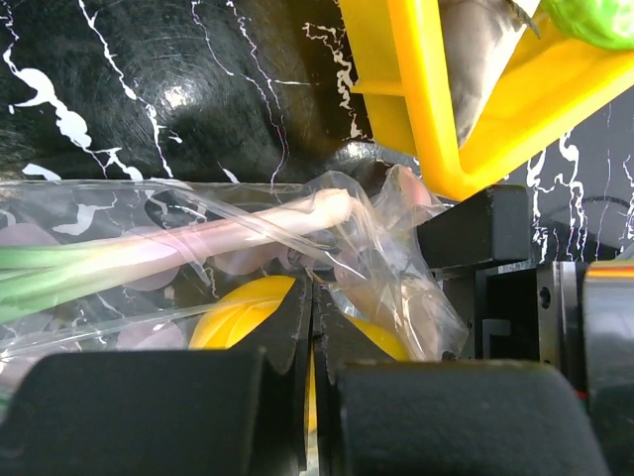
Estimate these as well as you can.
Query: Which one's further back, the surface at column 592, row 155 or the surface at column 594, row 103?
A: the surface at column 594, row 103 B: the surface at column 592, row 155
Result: B
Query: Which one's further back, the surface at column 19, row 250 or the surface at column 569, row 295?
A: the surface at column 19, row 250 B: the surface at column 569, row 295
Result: A
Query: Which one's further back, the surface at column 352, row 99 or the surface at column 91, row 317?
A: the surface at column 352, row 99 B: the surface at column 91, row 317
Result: A
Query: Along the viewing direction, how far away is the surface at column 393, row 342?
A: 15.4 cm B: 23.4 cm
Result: A
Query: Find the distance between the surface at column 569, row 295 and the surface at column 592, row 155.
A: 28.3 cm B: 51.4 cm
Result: A
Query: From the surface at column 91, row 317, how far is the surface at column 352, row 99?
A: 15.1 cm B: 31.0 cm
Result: A
